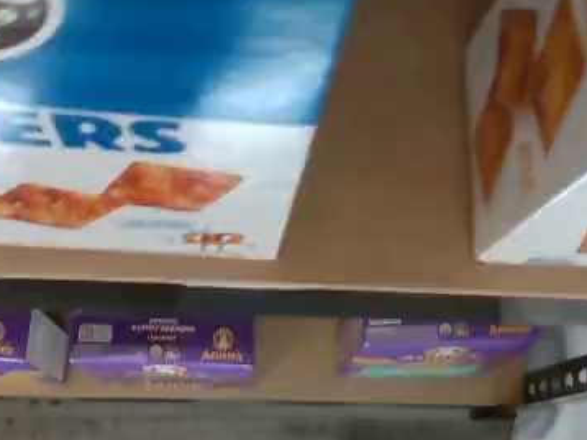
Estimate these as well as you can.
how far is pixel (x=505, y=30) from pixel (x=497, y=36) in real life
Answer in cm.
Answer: 0.8
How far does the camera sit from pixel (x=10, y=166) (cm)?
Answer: 22.1
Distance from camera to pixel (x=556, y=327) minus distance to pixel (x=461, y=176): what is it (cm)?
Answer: 64.8
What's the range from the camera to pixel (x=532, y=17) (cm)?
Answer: 25.6
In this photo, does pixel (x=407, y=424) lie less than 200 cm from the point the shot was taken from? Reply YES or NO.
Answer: YES.
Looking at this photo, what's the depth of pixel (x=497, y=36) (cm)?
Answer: 29.0
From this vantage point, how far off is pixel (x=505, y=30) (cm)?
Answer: 28.1
